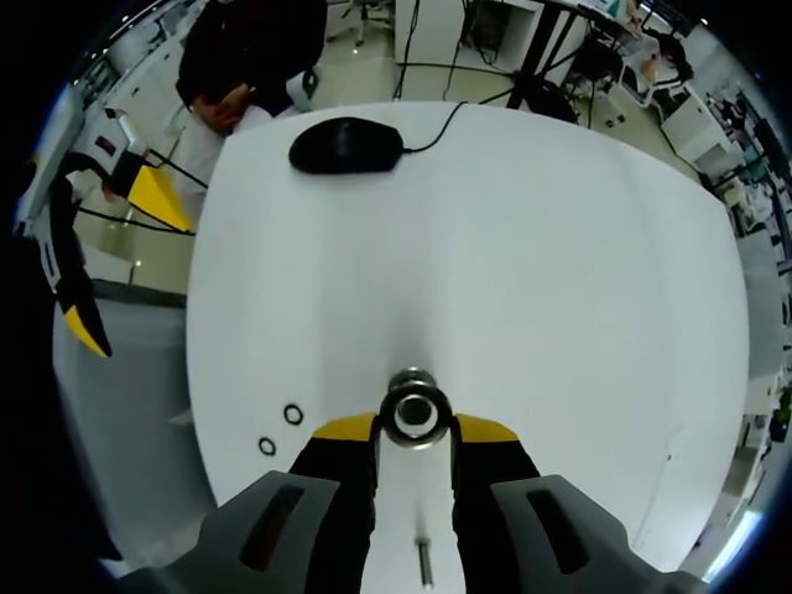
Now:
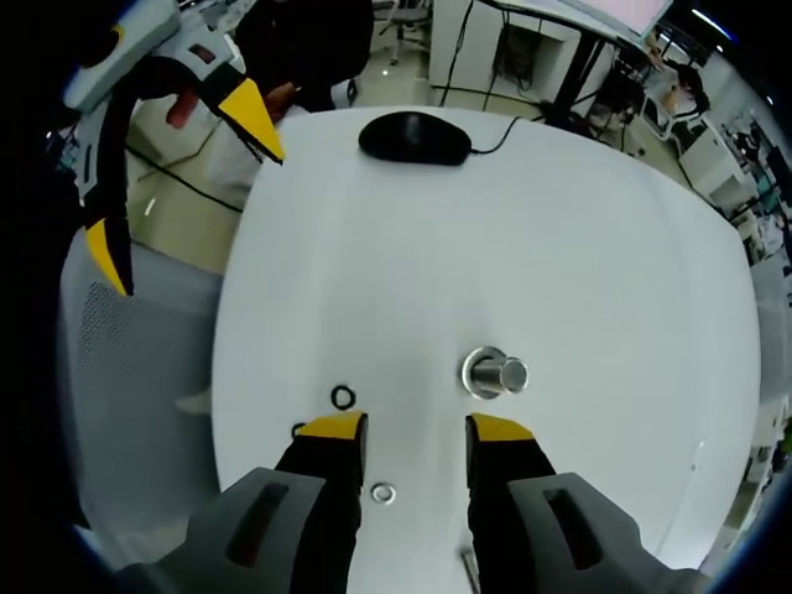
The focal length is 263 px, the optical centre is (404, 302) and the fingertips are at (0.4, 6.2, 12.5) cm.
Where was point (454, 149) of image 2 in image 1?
[385, 152]
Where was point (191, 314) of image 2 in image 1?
[164, 348]
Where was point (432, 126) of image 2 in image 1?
[362, 132]
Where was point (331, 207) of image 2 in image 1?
[265, 232]
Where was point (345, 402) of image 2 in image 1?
[296, 418]
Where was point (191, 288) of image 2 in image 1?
[159, 327]
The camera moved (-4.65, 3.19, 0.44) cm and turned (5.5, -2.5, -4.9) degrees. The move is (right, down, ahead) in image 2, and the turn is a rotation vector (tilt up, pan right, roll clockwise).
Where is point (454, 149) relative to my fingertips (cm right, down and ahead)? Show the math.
Match in image 1: (385, 152)
Lens distortion: too large to triangulate
Depth ≈ 21.8 cm
Right of the camera ≈ 4.8 cm
Down from the camera ≈ -14.7 cm
From the fingertips = (right, down, depth) − fingertips = (4.8, -14.7, 21.8) − (0.4, 6.2, 12.5) = (4.4, -20.9, 9.3) cm
Between the fingers? no
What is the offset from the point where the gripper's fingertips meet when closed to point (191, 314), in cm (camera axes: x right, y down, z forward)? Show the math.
Match in image 1: (164, 348)
Lens distortion: too large to triangulate
Depth ≈ 18.6 cm
Right of the camera ≈ -20.0 cm
Down from the camera ≈ 1.1 cm
From the fingertips = (right, down, depth) − fingertips = (-20.0, 1.1, 18.6) − (0.4, 6.2, 12.5) = (-20.4, -5.1, 6.1) cm
Between the fingers? no
